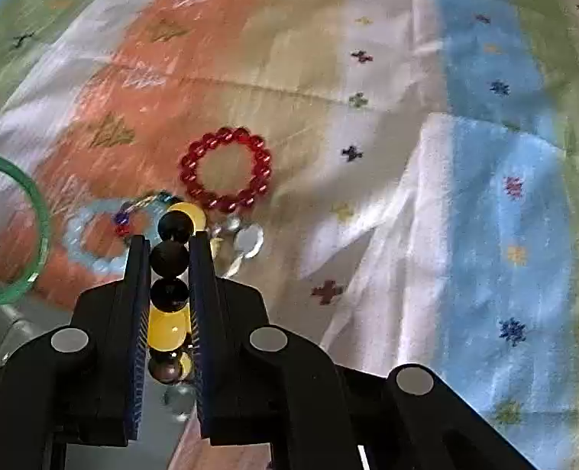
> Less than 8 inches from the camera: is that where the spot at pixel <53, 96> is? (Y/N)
N.
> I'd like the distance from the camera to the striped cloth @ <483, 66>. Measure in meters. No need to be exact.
0.42 meters.
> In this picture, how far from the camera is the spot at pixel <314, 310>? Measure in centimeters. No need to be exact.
30 centimeters.
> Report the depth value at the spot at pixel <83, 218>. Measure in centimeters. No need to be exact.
31 centimeters.
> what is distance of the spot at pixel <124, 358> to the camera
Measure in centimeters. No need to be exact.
8 centimeters.
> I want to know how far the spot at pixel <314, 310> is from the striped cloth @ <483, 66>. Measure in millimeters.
305 millimeters.
